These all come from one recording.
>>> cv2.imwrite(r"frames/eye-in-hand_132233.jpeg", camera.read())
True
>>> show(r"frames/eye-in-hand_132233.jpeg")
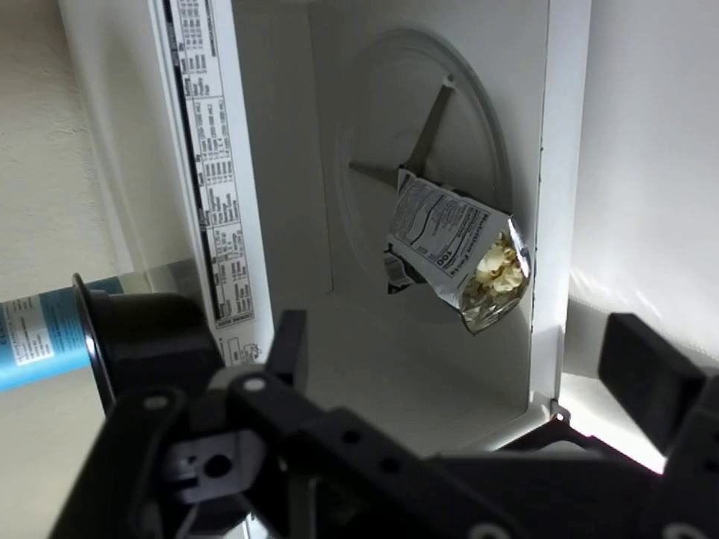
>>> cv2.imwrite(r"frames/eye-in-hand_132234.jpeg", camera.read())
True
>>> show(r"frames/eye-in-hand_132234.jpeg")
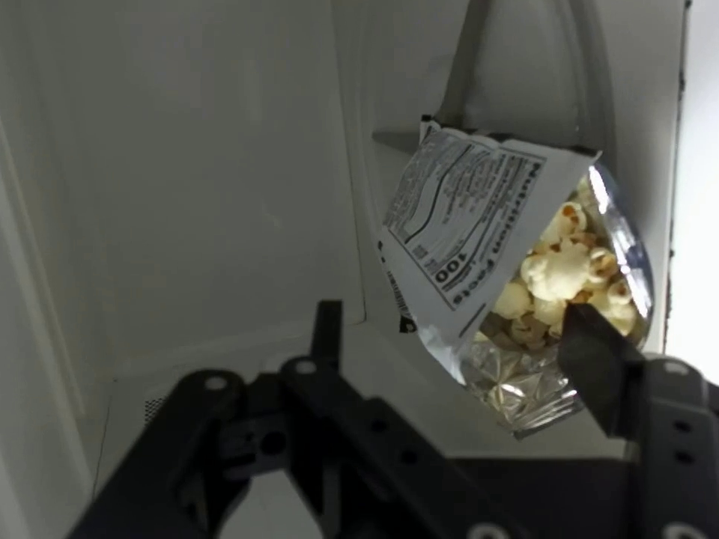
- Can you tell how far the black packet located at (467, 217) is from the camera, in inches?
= 7.6
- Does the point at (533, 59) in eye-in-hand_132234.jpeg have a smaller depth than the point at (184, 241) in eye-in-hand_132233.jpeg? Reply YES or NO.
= YES
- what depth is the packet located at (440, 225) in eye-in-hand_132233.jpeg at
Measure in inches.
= 17.0
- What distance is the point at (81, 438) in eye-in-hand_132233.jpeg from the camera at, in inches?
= 24.4
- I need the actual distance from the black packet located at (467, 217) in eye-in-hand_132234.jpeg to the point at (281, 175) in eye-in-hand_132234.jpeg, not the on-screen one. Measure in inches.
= 11.5
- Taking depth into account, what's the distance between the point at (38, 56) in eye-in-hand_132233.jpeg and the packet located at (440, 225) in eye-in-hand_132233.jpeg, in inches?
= 16.0
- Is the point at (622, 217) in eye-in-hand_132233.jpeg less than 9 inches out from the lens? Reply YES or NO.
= NO
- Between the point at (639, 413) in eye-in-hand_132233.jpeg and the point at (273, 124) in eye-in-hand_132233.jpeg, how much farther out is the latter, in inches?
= 19.2
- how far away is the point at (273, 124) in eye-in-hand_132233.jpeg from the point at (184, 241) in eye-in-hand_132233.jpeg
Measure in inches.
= 14.7
